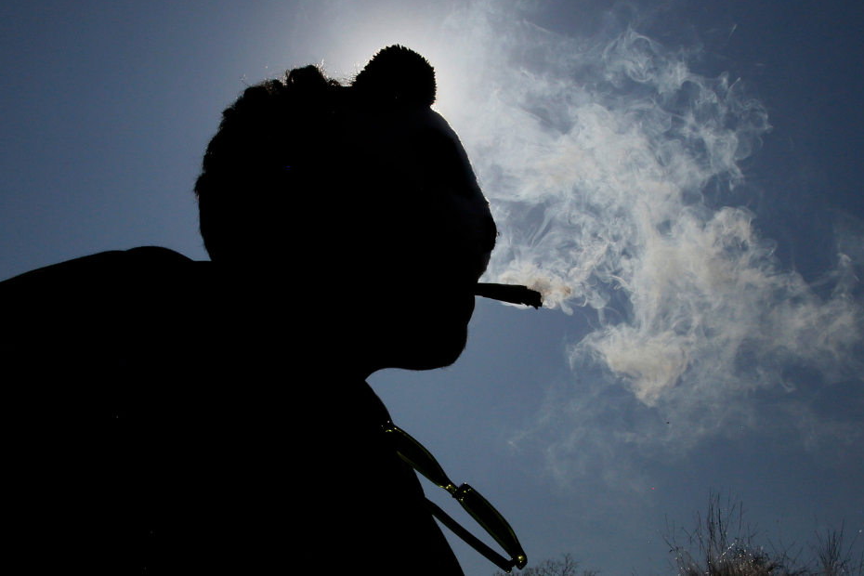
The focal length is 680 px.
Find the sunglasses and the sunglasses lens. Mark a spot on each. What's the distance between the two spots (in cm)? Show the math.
Sunglasses: pixel (465, 502), depth ≈ 46.7 cm
Sunglasses lens: pixel (491, 522), depth ≈ 46.2 cm
Difference across the image ≈ 2.1 cm
Depth difference = 46.7 - 46.2 = 0.5 cm
Distance = sqrt(difference across the image^2 + depth difference^2) = sqrt(2.1^2 + 0.5^2) = 2.2 cm
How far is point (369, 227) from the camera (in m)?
0.445
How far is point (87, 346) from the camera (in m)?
0.300
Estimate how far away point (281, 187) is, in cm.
45.4
